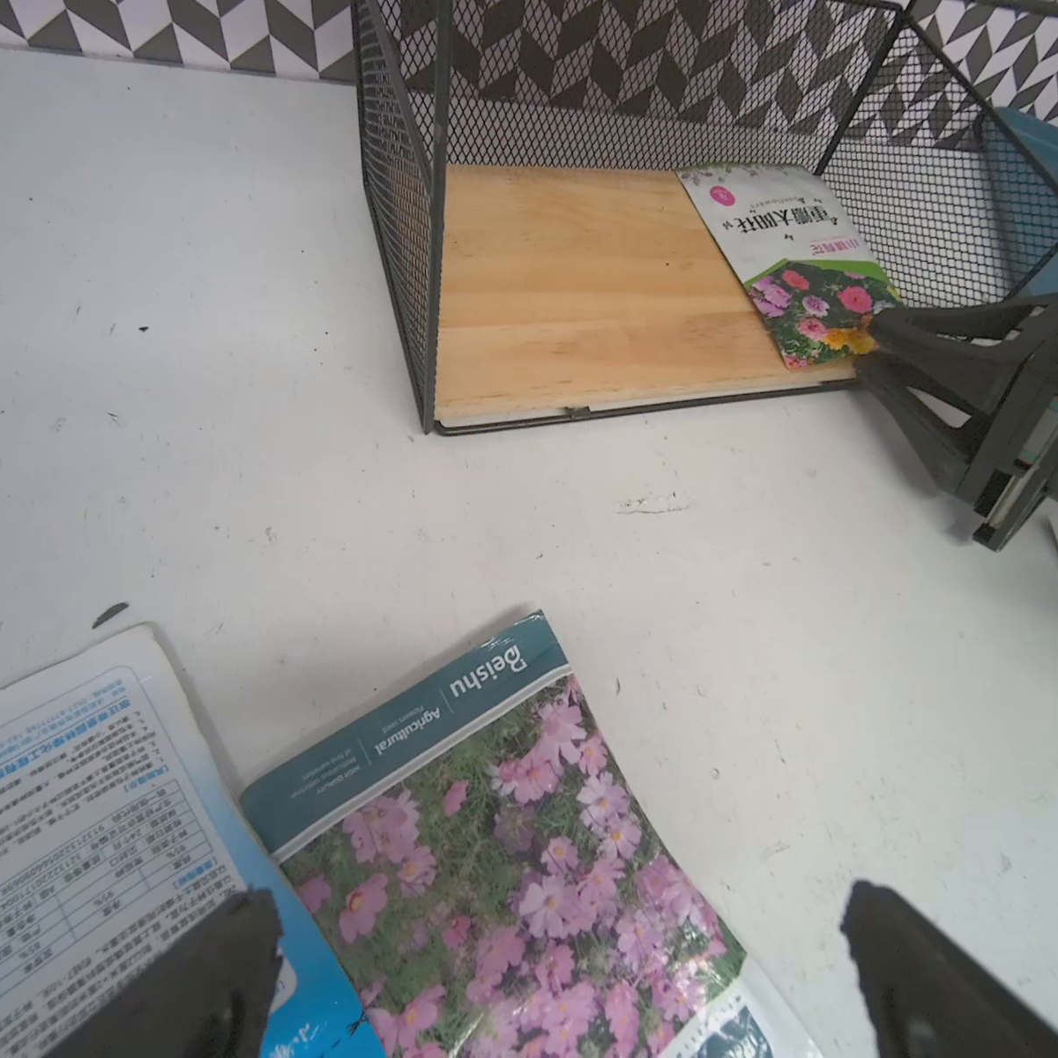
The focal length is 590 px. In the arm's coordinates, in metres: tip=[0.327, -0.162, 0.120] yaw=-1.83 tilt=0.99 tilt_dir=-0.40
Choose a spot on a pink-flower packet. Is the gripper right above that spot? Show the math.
Pink-flower packet: pixel (510, 852)
Going straight down, the gripper lands at: (460, 903)
Error right in the image ~ 0.015 m
Error up in the image ~ 0.013 m
Image right, in the arm's axes = (cos(yaw), sin(yaw)) = (cos(-1.83), sin(-1.83)) = (-0.256, -0.967)
Image up, in the arm's axes = (-sin(yaw), cos(yaw)) = (0.967, -0.256)
Move = error right * image right + error up * image up = 0.015 * (-0.256, -0.967) + 0.013 * (0.967, -0.256) = (0.009, -0.018) m
Goal = tip + move = (0.327, -0.162) + (0.009, -0.018) = (0.336, -0.180) m
Distance to move = sqrt(0.009**2 + (-0.018)**2) = 0.02012 m
Lined up (within 0.02 m)? 0.02012 >= 0.02, so no
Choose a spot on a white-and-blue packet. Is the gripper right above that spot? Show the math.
White-and-blue packet: pixel (5, 843)
Going straight down, the gripper lands at: (460, 903)
Error right in the image ~ -0.127 m
Error up in the image ~ 0.014 m
Image right, in the arm's axes = (cos(yaw), sin(yaw)) = (cos(-1.83), sin(-1.83)) = (-0.256, -0.967)
Image up, in the arm's axes = (-sin(yaw), cos(yaw)) = (0.967, -0.256)
Move = error right * image right + error up * image up = -0.127 * (-0.256, -0.967) + 0.014 * (0.967, -0.256) = (0.046, 0.119) m
Goal = tip + move = (0.327, -0.162) + (0.046, 0.119) = (0.373, -0.043) m
Distance to move = sqrt(0.046**2 + 0.119**2) = 0.128 m
Lined up (within 0.02 m)? 0.128 >= 0.02, so no
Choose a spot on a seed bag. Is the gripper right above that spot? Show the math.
Seed bag: pixel (783, 257)
Going straight down, the gripper lands at: (460, 903)
Error right in the image ~ 0.173 m
Error up in the image ~ 0.315 m
Image right, in the arm's axes = (cos(yaw), sin(yaw)) = (cos(-1.83), sin(-1.83)) = (-0.256, -0.967)
Image up, in the arm's axes = (-sin(yaw), cos(yaw)) = (0.967, -0.256)
Move = error right * image right + error up * image up = 0.173 * (-0.256, -0.967) + 0.315 * (0.967, -0.256) = (0.260, -0.248) m
Goal = tip + move = (0.327, -0.162) + (0.260, -0.248) = (0.587, -0.410) m
Distance to move = sqrt(0.260**2 + (-0.248)**2) = 0.359 m
Lined up (within 0.02 m)? 0.359 >= 0.02, so no
